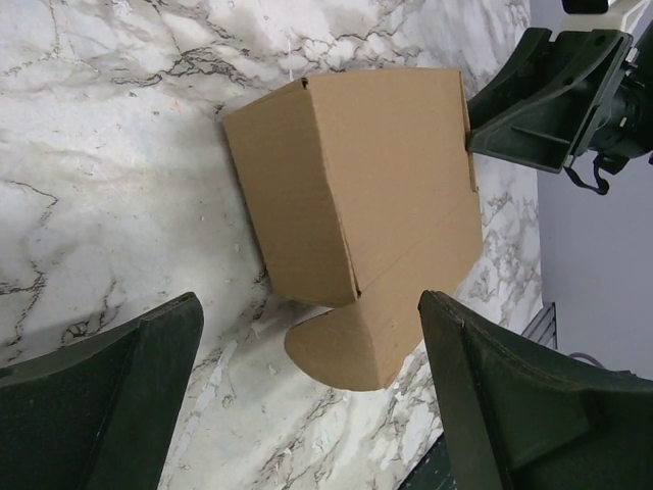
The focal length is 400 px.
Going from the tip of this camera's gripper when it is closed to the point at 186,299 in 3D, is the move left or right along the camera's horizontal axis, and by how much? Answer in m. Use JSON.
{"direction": "left", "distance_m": 0.041}

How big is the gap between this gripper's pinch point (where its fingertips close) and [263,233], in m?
0.058

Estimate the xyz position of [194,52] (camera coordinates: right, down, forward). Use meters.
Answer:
(-0.061, -0.089, 0.179)

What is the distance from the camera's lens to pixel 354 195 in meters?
0.178

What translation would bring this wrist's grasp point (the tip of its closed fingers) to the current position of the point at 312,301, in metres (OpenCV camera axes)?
(-0.001, 0.006, 0.043)

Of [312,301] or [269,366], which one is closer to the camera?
[312,301]

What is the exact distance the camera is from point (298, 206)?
0.579 feet

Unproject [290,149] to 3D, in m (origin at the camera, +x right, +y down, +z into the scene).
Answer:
(-0.017, -0.042, 0.167)

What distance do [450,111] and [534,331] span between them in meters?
0.505

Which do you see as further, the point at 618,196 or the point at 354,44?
the point at 618,196

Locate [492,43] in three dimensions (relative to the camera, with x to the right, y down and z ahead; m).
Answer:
(0.202, -0.257, 0.493)

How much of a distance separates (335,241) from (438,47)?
29.1 centimetres

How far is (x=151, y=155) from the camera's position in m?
0.165

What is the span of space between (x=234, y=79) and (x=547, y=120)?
0.238 metres

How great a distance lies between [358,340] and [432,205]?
103mm

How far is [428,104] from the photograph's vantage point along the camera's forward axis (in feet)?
0.789

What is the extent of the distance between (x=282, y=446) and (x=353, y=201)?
0.144 m

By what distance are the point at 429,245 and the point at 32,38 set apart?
201 mm

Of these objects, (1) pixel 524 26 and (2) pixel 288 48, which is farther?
(1) pixel 524 26

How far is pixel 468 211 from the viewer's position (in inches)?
11.63

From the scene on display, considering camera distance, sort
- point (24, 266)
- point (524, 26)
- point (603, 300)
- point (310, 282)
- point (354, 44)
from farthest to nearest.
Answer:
point (603, 300)
point (524, 26)
point (354, 44)
point (310, 282)
point (24, 266)

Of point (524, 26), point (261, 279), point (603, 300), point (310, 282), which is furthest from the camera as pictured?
point (603, 300)

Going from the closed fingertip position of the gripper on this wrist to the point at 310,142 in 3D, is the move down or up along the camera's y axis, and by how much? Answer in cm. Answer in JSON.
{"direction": "up", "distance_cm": 6.2}

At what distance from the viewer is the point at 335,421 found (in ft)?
0.851

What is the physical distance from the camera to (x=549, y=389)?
0.065m

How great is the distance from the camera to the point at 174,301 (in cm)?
13.0

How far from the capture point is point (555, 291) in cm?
72.8
